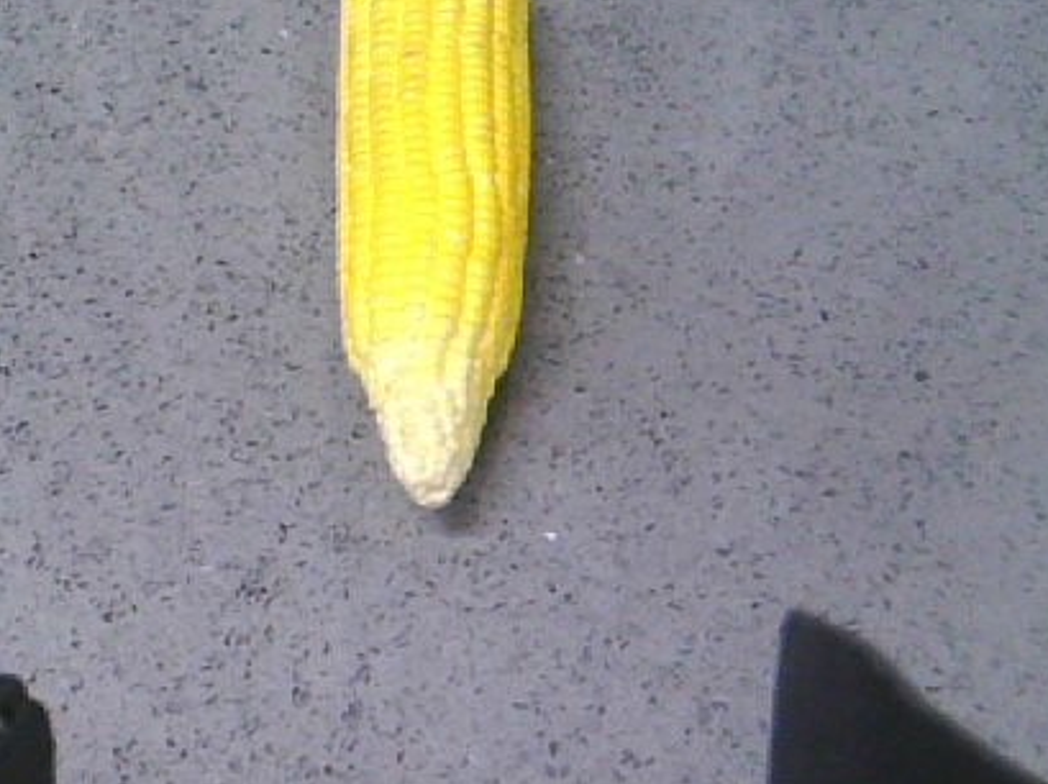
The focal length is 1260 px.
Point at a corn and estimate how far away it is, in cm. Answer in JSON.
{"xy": [436, 11], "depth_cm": 31.5}
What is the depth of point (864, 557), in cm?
28.1
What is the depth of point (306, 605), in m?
0.274
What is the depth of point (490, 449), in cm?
29.7
